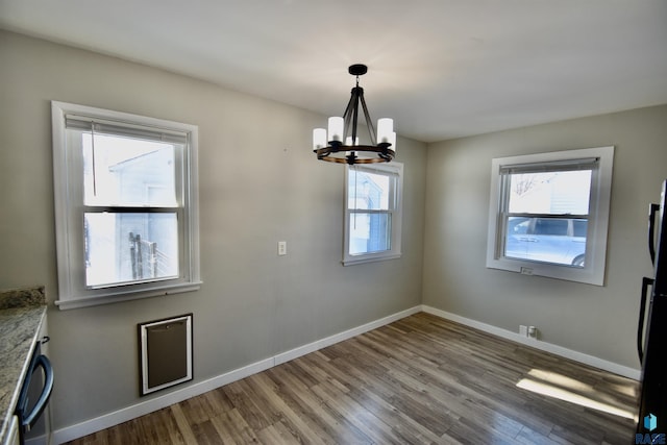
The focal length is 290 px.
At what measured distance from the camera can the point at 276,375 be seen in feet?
8.79

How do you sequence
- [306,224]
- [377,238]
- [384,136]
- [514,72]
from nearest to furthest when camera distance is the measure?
[384,136] < [514,72] < [306,224] < [377,238]

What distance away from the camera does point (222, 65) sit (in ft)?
6.70

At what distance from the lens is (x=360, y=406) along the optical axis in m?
2.29

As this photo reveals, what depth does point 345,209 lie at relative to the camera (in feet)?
10.8

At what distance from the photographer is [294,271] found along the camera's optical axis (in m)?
2.92

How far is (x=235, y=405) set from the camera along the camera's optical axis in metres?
2.27

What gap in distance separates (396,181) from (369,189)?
0.52 meters

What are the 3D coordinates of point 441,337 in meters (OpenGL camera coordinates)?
(1.32, -1.40, -3.55)

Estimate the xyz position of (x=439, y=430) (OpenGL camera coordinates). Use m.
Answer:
(0.74, -1.47, -2.05)

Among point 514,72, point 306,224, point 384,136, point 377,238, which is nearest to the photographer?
point 384,136

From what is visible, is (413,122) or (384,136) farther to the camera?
(413,122)

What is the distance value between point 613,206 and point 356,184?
252 centimetres

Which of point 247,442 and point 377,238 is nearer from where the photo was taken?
point 247,442

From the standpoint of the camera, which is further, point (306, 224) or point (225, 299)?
point (306, 224)

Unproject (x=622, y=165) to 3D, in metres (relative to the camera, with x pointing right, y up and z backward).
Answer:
(2.73, 0.54, -2.75)

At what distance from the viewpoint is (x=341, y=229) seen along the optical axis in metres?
3.26

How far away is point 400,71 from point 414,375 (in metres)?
2.61

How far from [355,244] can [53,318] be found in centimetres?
264

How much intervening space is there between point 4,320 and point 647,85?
4415 mm

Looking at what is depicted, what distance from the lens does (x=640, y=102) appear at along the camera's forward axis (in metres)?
2.54

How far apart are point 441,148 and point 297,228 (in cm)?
251

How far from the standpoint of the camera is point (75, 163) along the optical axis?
72.6 inches
